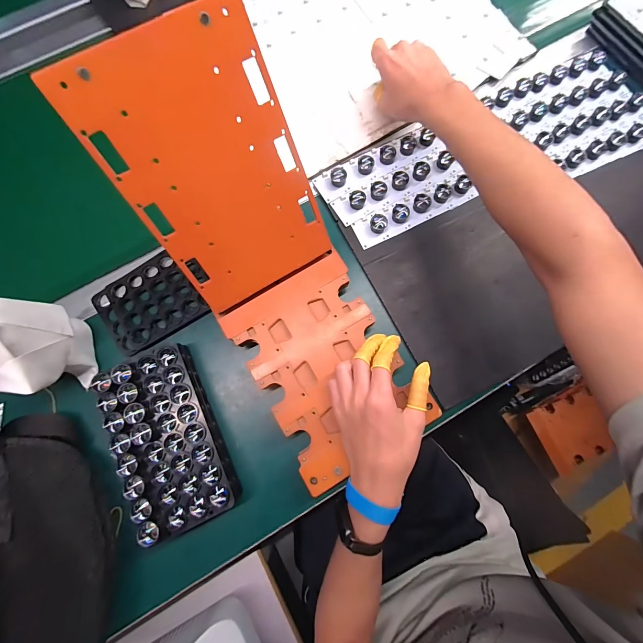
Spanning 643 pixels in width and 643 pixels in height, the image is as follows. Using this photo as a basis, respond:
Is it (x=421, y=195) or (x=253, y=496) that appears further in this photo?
(x=421, y=195)

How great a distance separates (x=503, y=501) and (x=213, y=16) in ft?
3.358

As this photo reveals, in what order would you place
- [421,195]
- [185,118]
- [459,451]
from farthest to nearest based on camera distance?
[459,451], [421,195], [185,118]

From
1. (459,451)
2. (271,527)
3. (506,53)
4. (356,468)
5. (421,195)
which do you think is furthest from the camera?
(459,451)

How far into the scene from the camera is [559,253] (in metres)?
0.261

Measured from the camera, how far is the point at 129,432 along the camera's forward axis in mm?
334

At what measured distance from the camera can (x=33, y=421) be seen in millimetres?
359

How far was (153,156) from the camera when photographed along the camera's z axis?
263 mm

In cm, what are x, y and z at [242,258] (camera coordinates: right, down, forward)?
(-8.6, -6.9, 34.0)

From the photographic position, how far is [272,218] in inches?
13.06

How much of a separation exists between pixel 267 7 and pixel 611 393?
690 mm

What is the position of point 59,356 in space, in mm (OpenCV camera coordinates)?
(-287, 39, 340)

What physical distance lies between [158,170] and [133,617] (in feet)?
1.497

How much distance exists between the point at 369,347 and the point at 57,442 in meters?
0.378

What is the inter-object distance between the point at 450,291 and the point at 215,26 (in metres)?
0.364

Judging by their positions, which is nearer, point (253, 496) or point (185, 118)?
point (185, 118)

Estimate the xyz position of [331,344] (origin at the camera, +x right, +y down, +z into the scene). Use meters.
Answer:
(0.011, 0.028, 0.368)

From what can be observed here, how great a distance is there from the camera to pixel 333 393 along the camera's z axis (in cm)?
33.7

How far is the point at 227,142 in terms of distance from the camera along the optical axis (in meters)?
0.281

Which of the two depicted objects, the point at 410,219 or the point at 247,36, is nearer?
the point at 247,36

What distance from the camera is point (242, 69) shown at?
0.843ft

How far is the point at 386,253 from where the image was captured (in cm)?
42.1

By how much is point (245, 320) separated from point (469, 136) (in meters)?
0.320
